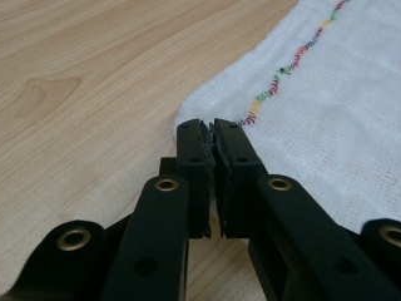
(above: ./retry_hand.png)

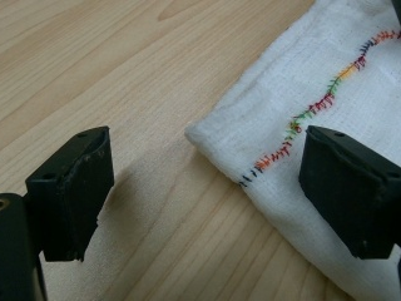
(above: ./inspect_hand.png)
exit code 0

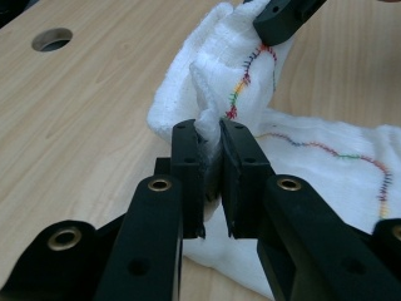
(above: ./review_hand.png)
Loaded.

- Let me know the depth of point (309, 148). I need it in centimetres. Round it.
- 21 centimetres
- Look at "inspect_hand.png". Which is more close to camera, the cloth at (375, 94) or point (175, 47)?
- the cloth at (375, 94)
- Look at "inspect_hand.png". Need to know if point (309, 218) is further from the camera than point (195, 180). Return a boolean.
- false
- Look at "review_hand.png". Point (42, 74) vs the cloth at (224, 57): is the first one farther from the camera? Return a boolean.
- true
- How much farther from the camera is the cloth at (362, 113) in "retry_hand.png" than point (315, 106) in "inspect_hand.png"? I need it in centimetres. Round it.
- 5 centimetres
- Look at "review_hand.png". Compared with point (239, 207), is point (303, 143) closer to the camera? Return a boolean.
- false
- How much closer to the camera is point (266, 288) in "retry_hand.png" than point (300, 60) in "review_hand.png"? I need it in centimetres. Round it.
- 21 centimetres
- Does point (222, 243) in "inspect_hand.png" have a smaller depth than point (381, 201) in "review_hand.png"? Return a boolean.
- true
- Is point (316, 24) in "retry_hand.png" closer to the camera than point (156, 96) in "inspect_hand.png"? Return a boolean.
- false
